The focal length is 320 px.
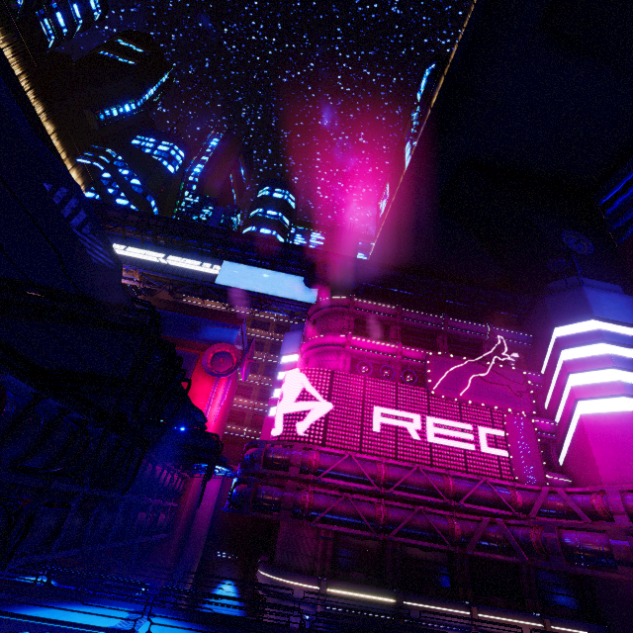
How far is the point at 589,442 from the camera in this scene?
83.5 feet

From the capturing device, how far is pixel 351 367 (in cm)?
3016

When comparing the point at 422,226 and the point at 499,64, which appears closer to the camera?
the point at 499,64

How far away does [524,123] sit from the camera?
1764 inches

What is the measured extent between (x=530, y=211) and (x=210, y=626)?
55175 millimetres

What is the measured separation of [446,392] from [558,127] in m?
43.6

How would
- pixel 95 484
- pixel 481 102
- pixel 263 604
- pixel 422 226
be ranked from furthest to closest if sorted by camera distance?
pixel 422 226
pixel 481 102
pixel 263 604
pixel 95 484

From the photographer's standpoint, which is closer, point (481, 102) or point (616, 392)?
point (616, 392)

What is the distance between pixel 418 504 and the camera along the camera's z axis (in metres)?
24.8

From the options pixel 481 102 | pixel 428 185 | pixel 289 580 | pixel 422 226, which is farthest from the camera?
pixel 422 226

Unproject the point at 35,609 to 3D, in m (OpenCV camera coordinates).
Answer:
(-9.77, 10.18, 10.98)

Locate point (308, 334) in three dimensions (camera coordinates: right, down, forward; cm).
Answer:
(-102, 221, 3831)

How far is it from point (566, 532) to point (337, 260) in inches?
1129

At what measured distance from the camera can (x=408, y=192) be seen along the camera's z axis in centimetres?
5997

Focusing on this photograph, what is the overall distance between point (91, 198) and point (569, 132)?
97484mm

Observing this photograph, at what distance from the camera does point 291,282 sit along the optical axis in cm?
4147

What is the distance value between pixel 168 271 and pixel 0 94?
132 ft

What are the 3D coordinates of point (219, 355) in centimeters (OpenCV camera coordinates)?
(-1085, 435, 3525)

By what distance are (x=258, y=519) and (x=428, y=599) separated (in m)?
18.8

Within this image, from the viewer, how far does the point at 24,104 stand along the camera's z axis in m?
66.6

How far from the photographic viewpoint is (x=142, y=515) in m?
21.3

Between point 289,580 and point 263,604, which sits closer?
point 263,604

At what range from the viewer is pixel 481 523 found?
67.8 feet
